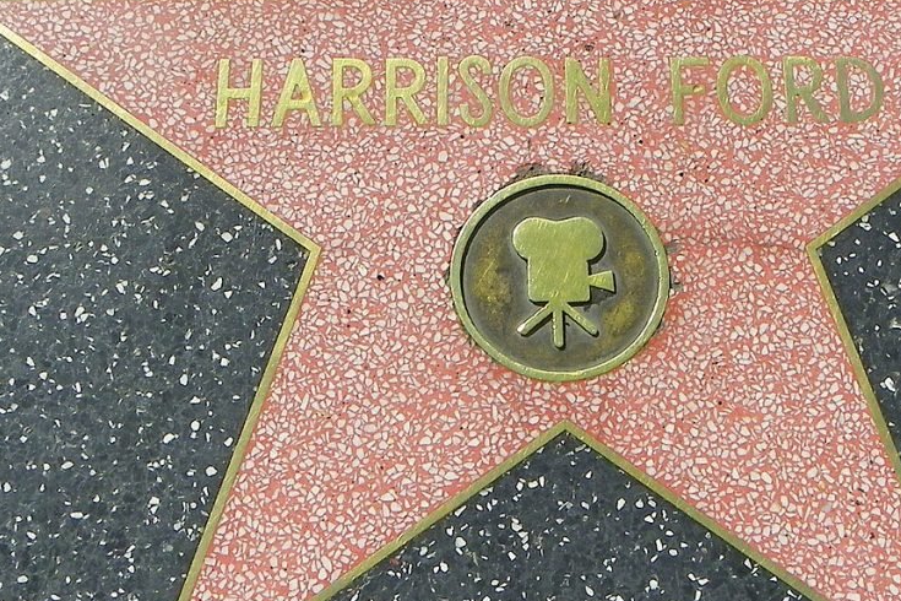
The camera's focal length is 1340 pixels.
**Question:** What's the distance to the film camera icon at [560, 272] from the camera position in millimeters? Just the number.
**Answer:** 929

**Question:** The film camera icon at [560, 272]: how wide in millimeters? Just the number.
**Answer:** 59

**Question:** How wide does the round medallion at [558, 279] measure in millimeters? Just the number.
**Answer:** 152

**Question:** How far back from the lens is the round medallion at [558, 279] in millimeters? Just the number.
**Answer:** 928

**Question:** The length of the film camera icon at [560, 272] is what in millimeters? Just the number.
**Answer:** 88

